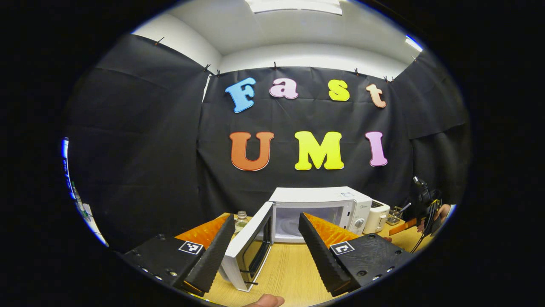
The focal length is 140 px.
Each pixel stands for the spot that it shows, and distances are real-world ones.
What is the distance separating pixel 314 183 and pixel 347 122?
21.89 inches

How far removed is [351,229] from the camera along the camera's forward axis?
0.368m

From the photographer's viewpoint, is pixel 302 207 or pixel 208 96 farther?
pixel 208 96

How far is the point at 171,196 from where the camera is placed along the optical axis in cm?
65.6

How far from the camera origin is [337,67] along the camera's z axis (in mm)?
925

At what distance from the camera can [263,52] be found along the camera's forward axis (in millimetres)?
1055

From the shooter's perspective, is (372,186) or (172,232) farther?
(372,186)

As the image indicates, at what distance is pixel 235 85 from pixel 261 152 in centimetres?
69.0

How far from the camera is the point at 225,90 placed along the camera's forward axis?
0.984 meters

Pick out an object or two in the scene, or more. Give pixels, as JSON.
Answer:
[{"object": "door", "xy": [249, 247]}]

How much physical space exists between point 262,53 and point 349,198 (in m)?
1.595

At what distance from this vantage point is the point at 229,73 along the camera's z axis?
1.012 m

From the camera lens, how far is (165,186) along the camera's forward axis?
63.1 cm

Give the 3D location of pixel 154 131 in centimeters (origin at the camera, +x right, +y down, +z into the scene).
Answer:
(-68.3, -15.8, 57.6)

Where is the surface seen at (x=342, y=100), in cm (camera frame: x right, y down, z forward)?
(56.2, -49.3, 88.6)

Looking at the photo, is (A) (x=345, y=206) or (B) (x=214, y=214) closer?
(A) (x=345, y=206)

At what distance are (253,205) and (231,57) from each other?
5.532 ft

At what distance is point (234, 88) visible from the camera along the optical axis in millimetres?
986
